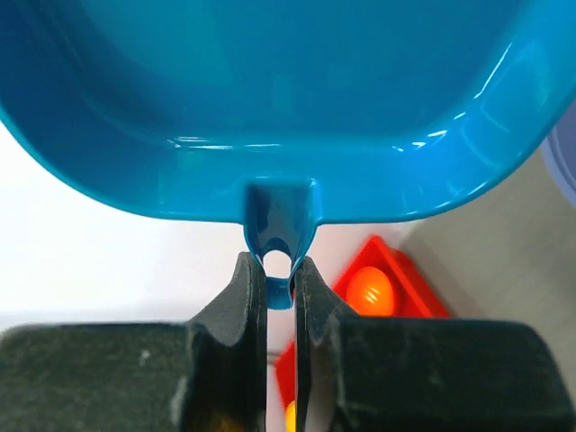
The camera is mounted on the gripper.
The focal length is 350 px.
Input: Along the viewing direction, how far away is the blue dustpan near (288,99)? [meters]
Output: 0.095 m
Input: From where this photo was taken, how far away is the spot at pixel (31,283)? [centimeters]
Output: 55.8 cm
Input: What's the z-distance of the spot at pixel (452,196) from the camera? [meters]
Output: 0.090 m
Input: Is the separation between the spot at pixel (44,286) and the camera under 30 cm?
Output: no
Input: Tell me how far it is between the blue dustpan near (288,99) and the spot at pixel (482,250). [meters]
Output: 0.533 m
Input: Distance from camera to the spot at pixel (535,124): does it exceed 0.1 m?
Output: no
